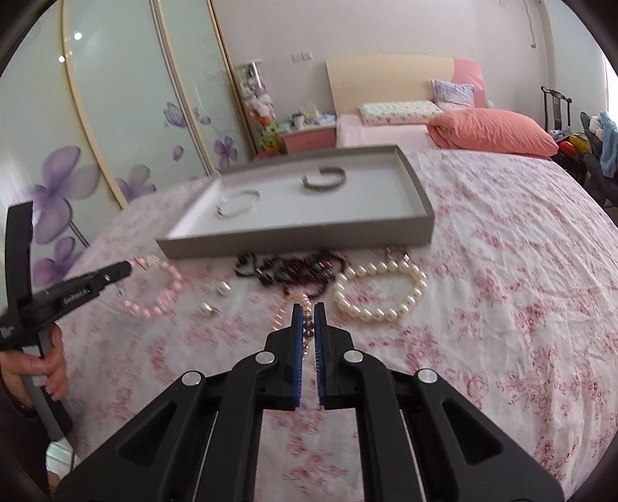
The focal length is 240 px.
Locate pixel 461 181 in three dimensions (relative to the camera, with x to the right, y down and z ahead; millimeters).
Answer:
(220, -100, 282)

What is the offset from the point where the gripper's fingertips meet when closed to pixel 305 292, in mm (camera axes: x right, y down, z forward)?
(-4, -1, 73)

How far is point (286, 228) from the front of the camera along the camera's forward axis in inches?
8.57

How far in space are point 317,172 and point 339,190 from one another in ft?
0.239

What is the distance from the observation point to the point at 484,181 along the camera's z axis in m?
0.275

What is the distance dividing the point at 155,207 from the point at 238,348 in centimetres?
44.6

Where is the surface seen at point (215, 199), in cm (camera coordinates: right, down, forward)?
(-16.3, -9.0, 39.0)

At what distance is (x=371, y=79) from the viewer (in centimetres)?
162.2

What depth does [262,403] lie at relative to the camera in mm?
64

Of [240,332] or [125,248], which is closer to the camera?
[240,332]

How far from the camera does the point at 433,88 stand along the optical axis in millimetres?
1495

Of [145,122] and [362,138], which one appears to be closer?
[145,122]

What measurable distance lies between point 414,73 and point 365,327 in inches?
88.94

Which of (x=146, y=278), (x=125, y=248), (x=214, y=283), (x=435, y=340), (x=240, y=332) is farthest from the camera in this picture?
(x=125, y=248)

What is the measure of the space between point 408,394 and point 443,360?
3.63 inches

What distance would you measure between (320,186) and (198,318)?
0.740ft

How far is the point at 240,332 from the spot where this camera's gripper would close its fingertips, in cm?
8.5

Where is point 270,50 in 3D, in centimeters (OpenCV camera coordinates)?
(-34.9, -182.3, 157.3)

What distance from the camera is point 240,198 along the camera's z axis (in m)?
0.364

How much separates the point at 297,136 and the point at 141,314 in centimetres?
191.4

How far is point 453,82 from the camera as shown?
1439mm

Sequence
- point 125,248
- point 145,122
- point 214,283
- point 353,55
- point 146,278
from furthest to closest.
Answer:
point 353,55
point 145,122
point 125,248
point 146,278
point 214,283

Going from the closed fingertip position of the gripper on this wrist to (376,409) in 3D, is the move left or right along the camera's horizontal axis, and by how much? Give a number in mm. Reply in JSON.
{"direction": "right", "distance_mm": 17}

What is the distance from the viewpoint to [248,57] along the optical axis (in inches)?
63.98

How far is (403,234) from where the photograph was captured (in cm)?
20.5

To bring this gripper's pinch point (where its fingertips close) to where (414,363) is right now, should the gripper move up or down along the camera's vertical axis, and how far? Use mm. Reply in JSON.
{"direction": "down", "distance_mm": 39}

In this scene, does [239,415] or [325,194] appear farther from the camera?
[325,194]
